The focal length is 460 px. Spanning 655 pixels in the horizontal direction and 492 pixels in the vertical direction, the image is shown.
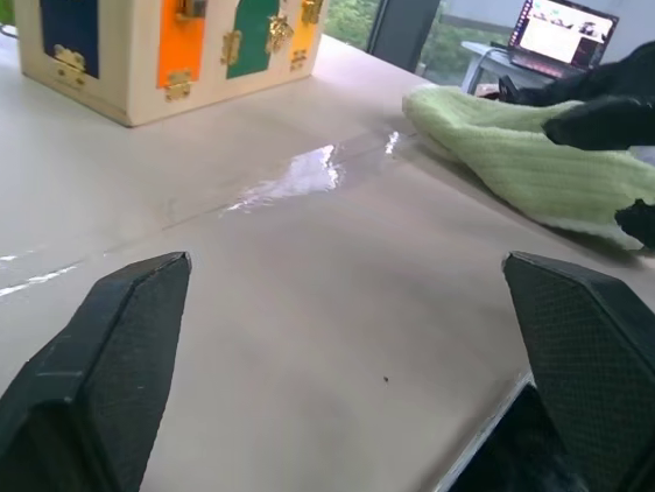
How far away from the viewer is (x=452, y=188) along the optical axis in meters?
0.392

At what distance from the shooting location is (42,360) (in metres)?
0.059

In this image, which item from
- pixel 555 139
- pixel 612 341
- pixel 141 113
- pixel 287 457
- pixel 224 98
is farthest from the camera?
pixel 224 98

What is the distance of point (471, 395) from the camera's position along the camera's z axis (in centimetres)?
21.0

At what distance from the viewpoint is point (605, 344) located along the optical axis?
0.069 metres

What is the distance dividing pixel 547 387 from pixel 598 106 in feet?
0.689

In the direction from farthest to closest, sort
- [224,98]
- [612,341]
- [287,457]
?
[224,98], [287,457], [612,341]

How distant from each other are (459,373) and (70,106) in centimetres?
32.7

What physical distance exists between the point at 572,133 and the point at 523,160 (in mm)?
107

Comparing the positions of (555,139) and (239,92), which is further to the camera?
(239,92)

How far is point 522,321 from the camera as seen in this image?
9.6 centimetres

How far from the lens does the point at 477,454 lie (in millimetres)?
183

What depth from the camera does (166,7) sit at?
296mm

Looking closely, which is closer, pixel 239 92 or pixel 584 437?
pixel 584 437

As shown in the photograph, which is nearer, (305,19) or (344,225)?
(344,225)

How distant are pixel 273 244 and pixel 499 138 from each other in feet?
0.683

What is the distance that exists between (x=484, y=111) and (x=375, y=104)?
0.423 feet

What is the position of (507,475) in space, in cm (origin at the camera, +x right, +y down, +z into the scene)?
(7.0, 8.9, 17.7)

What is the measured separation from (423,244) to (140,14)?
23.3 centimetres

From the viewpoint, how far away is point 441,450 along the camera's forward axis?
0.594 ft

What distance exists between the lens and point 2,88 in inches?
13.14

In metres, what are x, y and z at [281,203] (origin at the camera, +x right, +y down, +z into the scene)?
(-0.030, -0.028, 0.301)

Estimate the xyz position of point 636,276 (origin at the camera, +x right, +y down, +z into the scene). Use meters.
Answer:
(0.234, 0.023, 0.351)
